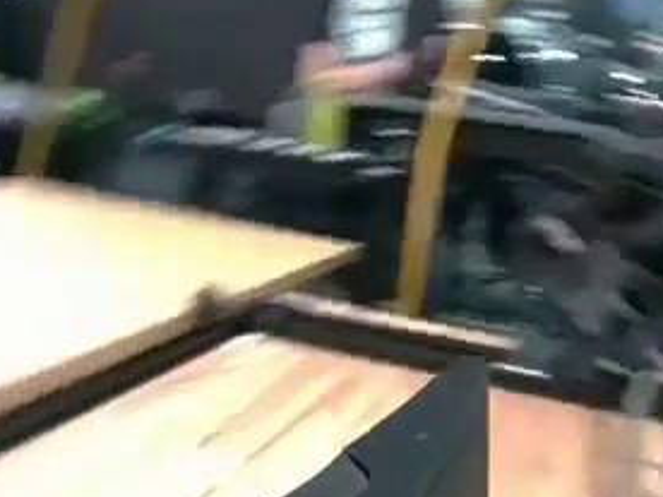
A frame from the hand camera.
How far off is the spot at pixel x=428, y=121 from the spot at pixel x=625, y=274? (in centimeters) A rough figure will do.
58 centimeters.
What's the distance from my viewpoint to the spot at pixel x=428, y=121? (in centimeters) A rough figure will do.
115 centimeters.
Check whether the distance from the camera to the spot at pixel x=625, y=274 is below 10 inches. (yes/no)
No.
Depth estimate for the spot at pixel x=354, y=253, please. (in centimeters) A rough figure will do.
151 centimeters.
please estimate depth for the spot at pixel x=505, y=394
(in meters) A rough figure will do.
0.80 meters.
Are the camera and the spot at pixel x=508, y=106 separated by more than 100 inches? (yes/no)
No.
